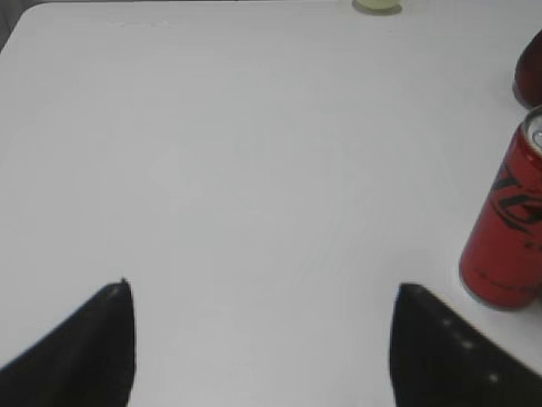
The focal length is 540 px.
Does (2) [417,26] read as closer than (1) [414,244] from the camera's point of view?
No

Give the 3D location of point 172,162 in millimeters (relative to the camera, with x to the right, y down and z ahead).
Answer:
(-83, -34, 455)

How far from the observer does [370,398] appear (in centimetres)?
32.9

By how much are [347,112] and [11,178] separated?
296 millimetres

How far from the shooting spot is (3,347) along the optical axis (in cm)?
34.3

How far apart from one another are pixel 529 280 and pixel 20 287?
32.9 cm

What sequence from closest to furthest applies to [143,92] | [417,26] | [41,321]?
[41,321] < [143,92] < [417,26]

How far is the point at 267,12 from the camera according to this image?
24.35 inches

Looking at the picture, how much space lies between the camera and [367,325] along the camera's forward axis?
360 millimetres

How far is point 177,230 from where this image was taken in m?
0.408

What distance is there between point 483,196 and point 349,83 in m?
0.171

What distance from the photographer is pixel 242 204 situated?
0.427 meters

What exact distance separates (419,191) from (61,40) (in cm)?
40.4

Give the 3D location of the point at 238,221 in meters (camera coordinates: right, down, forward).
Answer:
(-0.025, 0.014, 0.415)

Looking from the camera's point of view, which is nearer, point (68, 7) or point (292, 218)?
point (292, 218)

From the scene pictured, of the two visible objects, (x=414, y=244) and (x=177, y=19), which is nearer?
(x=414, y=244)

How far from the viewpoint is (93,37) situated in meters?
0.581

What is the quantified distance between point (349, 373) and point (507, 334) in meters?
0.106

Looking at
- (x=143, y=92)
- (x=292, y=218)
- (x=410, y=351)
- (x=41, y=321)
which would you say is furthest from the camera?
(x=143, y=92)

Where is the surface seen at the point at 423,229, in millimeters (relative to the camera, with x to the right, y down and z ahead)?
(114, 19, 414)

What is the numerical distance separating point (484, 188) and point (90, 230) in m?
0.309

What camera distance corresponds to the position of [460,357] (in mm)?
88

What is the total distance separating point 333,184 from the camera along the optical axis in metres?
0.443
